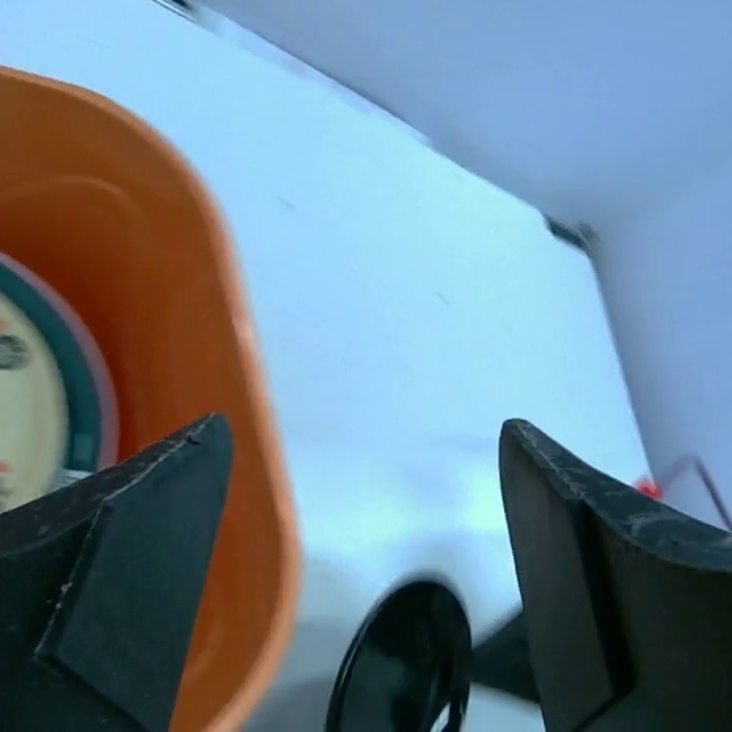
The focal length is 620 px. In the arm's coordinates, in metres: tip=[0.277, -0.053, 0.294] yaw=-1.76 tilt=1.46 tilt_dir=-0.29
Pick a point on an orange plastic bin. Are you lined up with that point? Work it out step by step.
Orange plastic bin: pixel (35, 165)
Going straight down, the gripper lands at: (29, 588)
Gap right in the image ~ -0.076 m
Gap up in the image ~ 0.168 m
Image right, in the arm's axes = (cos(yaw), sin(yaw)) = (cos(-1.76), sin(-1.76)) = (-0.188, -0.982)
Image up, in the arm's axes = (-sin(yaw), cos(yaw)) = (0.982, -0.188)
Move = gap right * image right + gap up * image up = -0.076 * (-0.188, -0.982) + 0.168 * (0.982, -0.188) = (0.179, 0.043) m
Goal = tip + move = (0.277, -0.053) + (0.179, 0.043) = (0.456, -0.010) m
Distance to move = sqrt(0.179**2 + 0.043**2) = 0.184 m
Lined up (within 0.02 m)? 0.184 >= 0.02, so no
